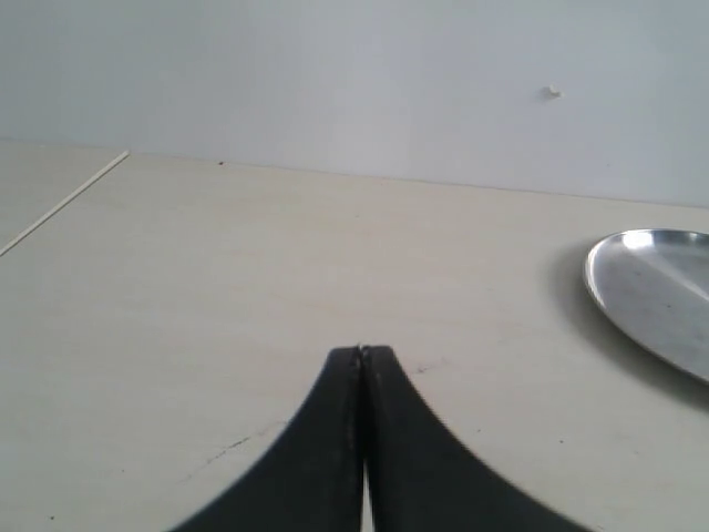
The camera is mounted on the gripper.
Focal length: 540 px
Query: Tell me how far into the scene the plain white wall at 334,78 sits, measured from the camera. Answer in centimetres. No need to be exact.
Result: 63 cm
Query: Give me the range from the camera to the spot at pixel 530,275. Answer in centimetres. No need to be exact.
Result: 52 cm
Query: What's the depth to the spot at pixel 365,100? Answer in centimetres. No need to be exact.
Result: 64 cm
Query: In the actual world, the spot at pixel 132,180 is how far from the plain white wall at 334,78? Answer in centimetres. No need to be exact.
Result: 27 cm
